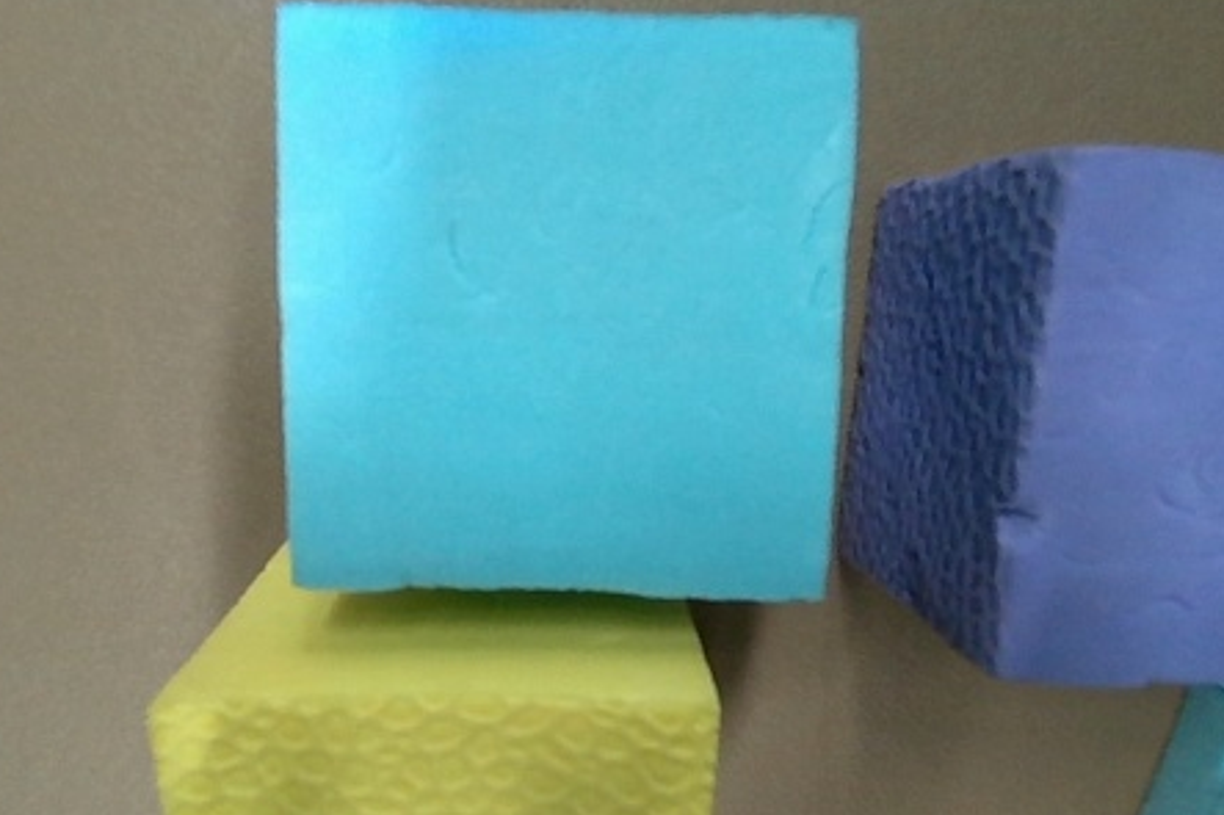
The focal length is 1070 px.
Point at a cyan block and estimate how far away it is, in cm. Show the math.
Position in the image: (567, 222)
Endpoints: (555, 586), (568, 11)
Span in the image = √((568 - 555)² + (586 - 11)²) = 575 px
True span ≈ 5.9 cm
Distance = focal length · true span / span in the image = 1070 · 5.9 / 575 = 11.0 cm
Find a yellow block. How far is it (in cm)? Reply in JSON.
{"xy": [437, 797], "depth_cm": 11.1}
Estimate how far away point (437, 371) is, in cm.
11.1
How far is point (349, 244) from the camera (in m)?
0.108
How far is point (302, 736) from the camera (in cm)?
10.9
